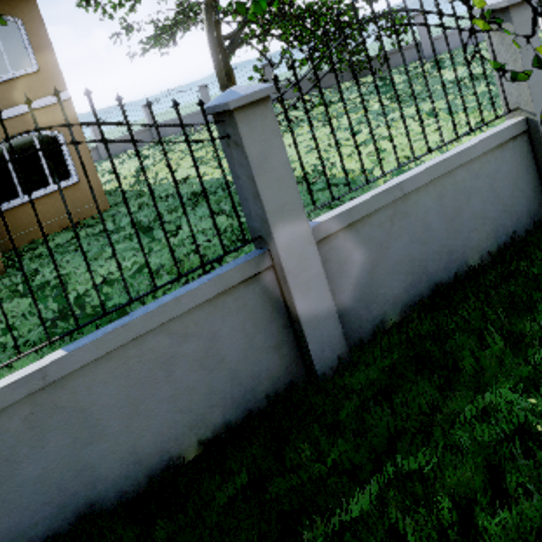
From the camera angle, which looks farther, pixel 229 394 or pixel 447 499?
pixel 229 394

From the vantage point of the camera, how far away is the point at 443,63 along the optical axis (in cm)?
2392

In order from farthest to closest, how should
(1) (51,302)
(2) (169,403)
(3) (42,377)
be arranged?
1. (1) (51,302)
2. (2) (169,403)
3. (3) (42,377)

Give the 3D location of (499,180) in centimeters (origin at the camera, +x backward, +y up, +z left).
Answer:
(-653, 105, -240)

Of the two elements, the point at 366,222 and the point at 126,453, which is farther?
the point at 366,222

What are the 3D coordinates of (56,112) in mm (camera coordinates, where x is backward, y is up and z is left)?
(-13045, 4006, 5437)

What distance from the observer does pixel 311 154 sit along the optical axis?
45.2ft

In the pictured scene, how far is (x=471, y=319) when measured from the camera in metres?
5.22

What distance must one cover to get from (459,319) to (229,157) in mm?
2497

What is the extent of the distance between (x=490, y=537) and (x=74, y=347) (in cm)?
267

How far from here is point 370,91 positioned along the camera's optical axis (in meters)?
22.5

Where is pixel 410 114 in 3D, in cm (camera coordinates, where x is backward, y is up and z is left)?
(-1482, 414, -351)

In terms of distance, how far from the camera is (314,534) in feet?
11.7

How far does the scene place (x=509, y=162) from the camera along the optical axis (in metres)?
6.60

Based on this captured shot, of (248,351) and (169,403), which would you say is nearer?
(169,403)

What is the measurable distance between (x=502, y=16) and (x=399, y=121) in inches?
307

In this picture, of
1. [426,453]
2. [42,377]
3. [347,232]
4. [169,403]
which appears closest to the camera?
[42,377]

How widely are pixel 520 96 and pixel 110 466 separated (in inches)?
223

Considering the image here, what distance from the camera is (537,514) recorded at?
11.4ft

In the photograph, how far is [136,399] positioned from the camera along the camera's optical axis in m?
4.37

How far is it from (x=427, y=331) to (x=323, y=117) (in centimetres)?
1448

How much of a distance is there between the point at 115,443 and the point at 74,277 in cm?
531

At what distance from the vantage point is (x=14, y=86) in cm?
1233
